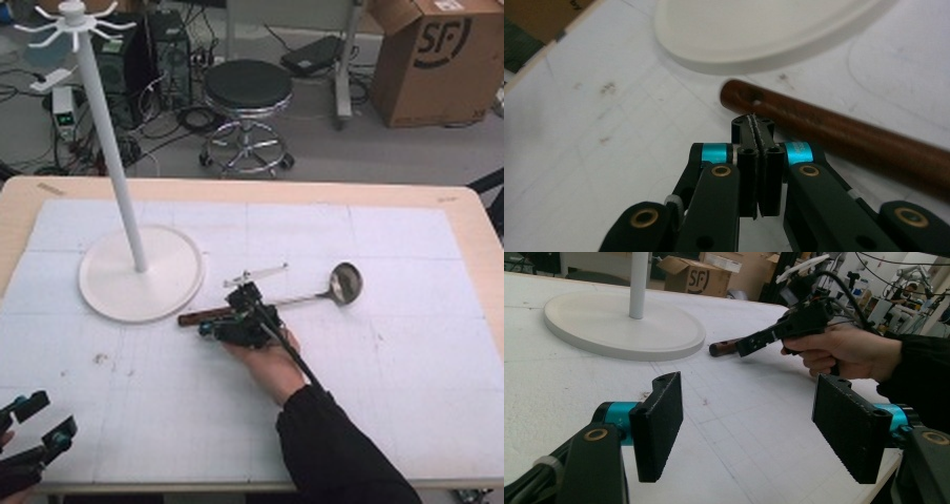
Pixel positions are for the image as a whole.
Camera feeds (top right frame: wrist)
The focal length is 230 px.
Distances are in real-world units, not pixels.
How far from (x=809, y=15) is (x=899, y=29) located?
46 mm

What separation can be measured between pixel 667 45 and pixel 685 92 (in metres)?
0.043

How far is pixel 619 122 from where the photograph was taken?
172 millimetres

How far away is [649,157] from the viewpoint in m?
0.143

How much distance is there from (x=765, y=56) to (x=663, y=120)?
0.255ft

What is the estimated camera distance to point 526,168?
7.61 inches

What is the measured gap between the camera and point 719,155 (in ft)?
0.265

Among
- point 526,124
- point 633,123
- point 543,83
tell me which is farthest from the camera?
point 543,83

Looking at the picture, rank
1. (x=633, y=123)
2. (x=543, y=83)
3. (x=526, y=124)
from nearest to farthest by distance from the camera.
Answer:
(x=633, y=123), (x=526, y=124), (x=543, y=83)

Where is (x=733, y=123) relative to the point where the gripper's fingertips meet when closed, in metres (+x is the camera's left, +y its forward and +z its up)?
(0.006, -0.018, 0.008)

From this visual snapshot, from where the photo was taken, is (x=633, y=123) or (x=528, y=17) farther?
(x=528, y=17)

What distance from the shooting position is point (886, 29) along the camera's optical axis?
0.119 metres

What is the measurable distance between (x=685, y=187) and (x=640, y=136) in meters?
0.097

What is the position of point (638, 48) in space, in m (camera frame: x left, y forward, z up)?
(0.083, 0.213, 0.072)

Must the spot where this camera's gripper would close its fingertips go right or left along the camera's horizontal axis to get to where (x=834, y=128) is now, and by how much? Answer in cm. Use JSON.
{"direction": "right", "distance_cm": 3.2}

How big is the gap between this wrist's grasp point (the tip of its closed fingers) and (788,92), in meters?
0.037

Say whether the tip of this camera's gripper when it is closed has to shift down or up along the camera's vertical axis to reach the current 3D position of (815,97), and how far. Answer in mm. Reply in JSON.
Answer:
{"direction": "up", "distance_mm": 21}

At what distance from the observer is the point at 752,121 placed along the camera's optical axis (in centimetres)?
9.5

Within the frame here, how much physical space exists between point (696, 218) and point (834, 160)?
0.063m

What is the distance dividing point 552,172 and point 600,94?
73 mm

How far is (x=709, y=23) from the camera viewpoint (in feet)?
0.539

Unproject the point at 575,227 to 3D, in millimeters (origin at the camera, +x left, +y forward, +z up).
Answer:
(93, 139, -63)

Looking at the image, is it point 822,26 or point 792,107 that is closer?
point 792,107

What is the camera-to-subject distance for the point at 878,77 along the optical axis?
0.109 meters

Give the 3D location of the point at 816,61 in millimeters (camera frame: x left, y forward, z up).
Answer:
(-50, 127, 36)

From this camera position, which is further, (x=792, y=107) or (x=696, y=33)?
(x=696, y=33)

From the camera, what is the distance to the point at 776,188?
7.4cm
